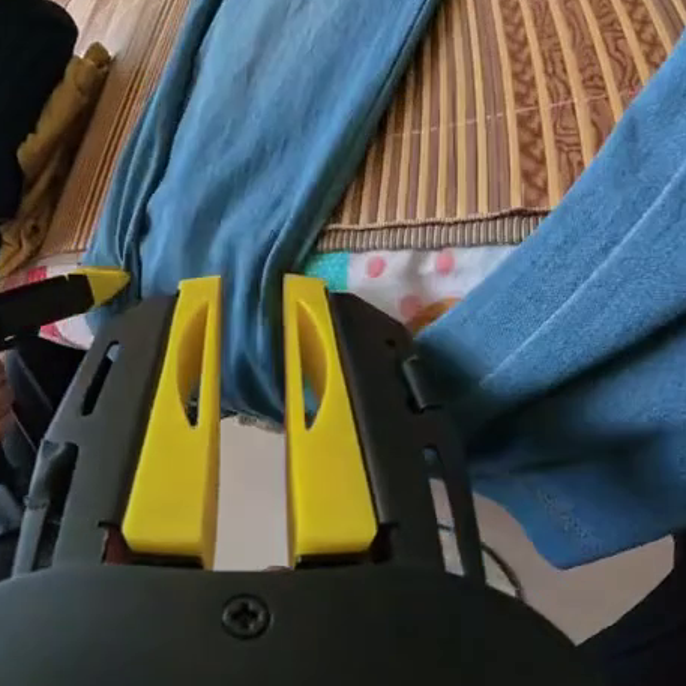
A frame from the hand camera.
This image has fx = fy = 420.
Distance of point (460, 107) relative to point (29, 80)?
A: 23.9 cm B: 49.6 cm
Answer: B
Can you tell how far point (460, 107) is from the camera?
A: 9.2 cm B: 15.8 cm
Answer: B
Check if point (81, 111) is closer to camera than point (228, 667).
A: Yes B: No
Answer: B
